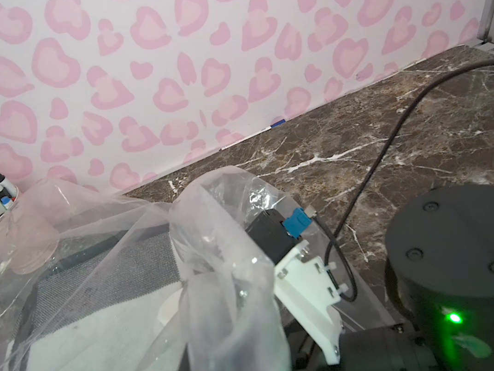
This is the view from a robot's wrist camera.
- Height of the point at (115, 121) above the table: 4.7 in
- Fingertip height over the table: 10.5 in
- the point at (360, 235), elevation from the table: 0.0 in
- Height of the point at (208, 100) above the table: 3.4 in
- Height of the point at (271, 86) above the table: 2.4 in
